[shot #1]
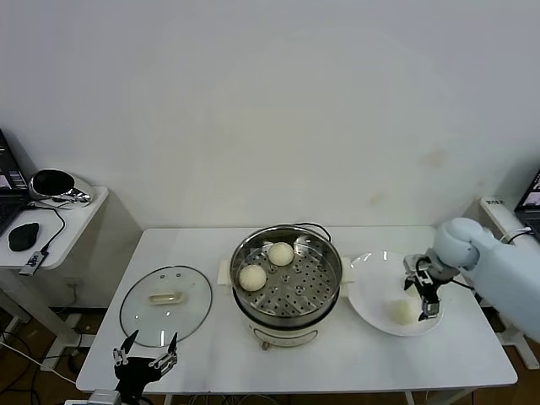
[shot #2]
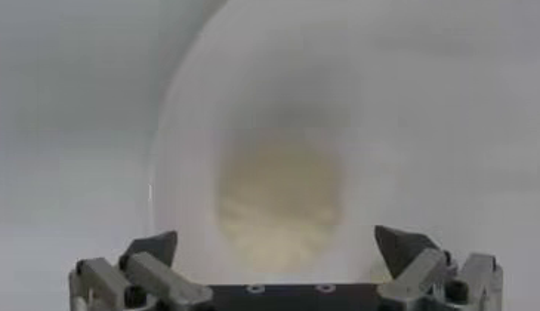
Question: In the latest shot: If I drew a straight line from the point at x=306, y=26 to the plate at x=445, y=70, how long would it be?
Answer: 9.6 centimeters

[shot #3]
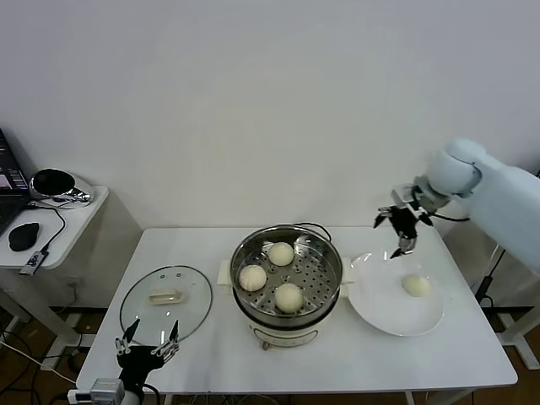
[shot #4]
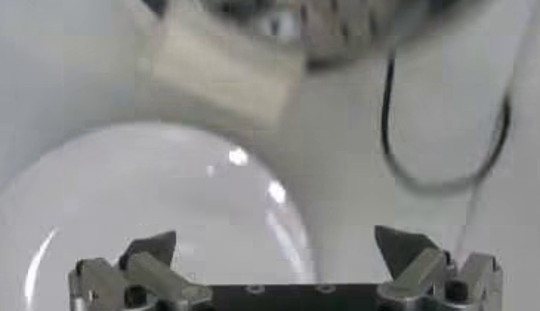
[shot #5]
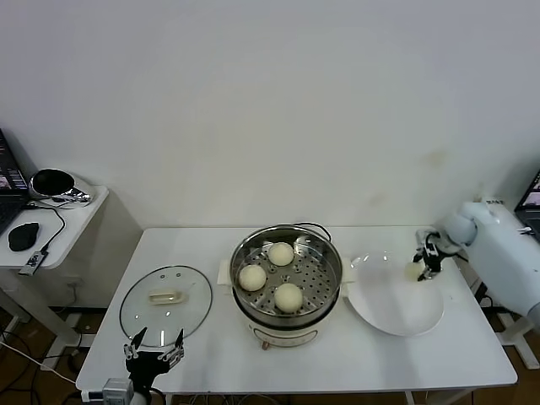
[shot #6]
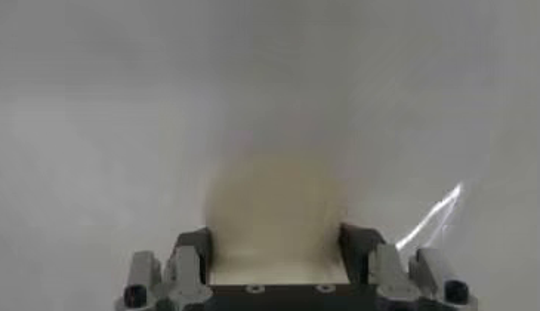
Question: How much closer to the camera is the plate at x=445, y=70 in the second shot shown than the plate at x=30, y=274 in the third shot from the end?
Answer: 11.1 centimeters

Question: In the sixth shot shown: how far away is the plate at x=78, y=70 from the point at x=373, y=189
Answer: 17.3 centimeters

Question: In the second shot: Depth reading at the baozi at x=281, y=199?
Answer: 31.4 centimeters

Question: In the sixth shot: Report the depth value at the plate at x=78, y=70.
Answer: 23.1 centimeters

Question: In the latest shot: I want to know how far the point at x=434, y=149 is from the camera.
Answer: 28.3 centimeters

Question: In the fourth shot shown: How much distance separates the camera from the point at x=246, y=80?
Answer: 27.8 centimeters

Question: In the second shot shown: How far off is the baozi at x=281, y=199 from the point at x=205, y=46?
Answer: 10.7 centimeters

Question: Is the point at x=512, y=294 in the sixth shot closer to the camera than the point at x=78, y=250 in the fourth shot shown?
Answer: yes

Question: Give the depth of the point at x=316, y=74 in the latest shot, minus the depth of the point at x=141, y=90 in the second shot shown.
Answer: -4.6 centimeters

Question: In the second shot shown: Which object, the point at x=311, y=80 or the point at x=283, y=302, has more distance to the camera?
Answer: the point at x=311, y=80

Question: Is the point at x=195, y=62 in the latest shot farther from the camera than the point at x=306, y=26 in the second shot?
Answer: no

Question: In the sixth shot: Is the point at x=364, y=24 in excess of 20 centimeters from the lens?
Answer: yes

